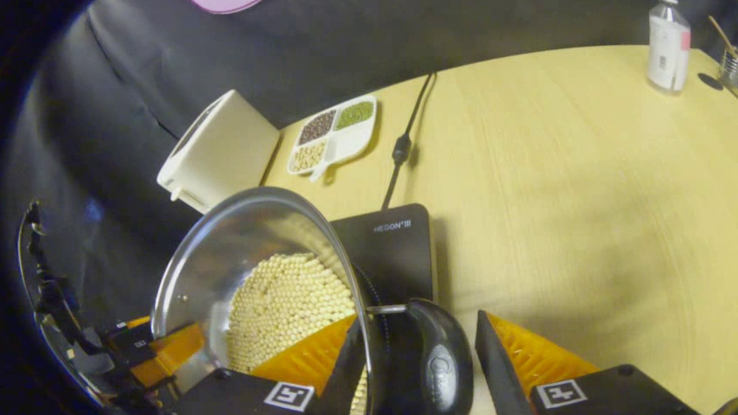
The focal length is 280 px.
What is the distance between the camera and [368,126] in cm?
37.9

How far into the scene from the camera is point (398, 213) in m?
0.227

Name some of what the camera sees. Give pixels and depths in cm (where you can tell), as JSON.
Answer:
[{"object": "pot", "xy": [229, 252], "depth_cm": 24.0}, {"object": "tabletop", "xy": [601, 194], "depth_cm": 19.1}, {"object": "cooktop", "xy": [389, 236], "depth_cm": 21.8}, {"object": "bottle", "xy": [668, 45]}]

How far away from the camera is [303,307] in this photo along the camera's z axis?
0.677ft

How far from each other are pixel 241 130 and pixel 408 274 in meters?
0.400

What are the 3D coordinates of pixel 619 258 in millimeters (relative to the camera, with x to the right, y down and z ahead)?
(203, 50, 156)

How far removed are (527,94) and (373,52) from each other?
0.842 feet

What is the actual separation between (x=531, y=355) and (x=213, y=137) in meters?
0.470

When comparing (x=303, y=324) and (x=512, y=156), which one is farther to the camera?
(x=512, y=156)

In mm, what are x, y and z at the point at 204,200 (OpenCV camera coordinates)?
(-258, -13, 377)

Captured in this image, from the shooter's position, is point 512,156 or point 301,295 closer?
point 301,295

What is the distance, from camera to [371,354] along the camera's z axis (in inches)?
4.78

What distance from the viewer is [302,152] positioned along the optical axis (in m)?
0.420

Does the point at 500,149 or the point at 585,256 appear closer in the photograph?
the point at 585,256

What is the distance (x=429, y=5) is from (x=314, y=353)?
46.7 cm

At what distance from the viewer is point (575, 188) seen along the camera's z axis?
21.0 centimetres

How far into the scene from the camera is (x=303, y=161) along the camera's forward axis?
406 millimetres

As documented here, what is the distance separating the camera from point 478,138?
0.989ft
